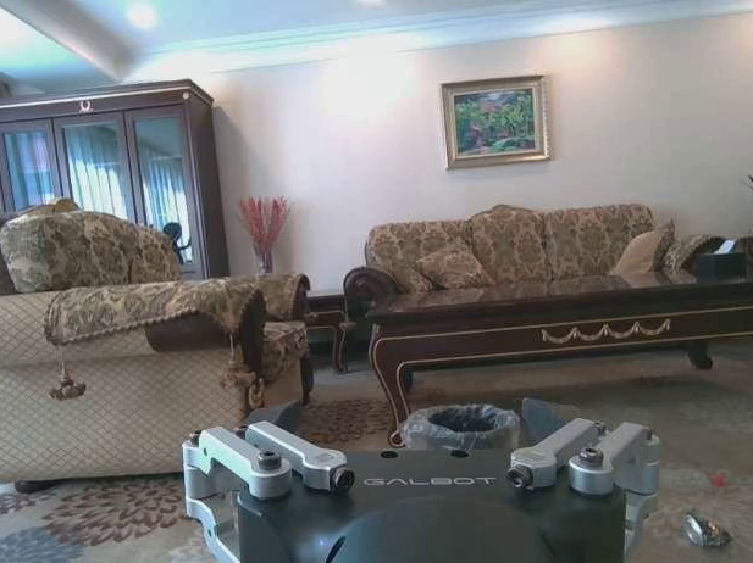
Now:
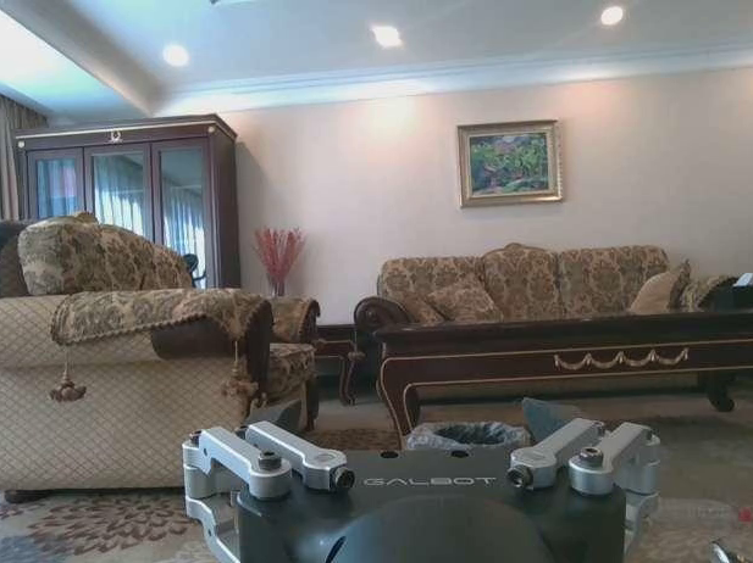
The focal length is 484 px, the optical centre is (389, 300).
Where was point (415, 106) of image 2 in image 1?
[397, 64]
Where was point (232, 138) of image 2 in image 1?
[208, 103]
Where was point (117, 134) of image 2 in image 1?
[87, 103]
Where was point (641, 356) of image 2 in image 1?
[625, 328]
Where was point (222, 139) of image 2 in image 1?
[198, 105]
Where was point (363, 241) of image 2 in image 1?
[349, 207]
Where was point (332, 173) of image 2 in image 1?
[314, 137]
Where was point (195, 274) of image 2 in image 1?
[180, 243]
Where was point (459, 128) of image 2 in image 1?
[443, 86]
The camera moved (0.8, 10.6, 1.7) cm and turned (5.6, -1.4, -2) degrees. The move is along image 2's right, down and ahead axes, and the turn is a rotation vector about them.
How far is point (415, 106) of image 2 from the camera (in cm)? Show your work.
In image 1: (397, 64)
Lens distortion: small
With the camera's turn undone = (397, 64) rotated by (-5.6, 1.4, 2) degrees = (415, 120)
Shift in y = 120 - 106 = 14 px
Pixels from centre = 120 - 300 = -180 px
Depth = (focal length * move down - pixels from centre * move ahead) / shift = (484 * 10.6 - (-180) * 1.7) / 14 = (5130.4 - (-306)) / 14 = 5436.4 / 14 = 388.3 cm
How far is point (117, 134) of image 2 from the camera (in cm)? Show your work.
In image 1: (87, 103)
Lens distortion: small
With the camera's turn undone = (87, 103) rotated by (-5.6, 1.4, 2) degrees = (119, 149)
Shift in y = 149 - 134 = 15 px
Pixels from centre = 149 - 300 = -151 px
Depth = (focal length * move down - pixels from centre * move ahead) / shift = (484 * 10.6 - (-151) * 1.7) / 15 = (5130.4 - (-256.7)) / 15 = 5387.1 / 15 = 359.1 cm
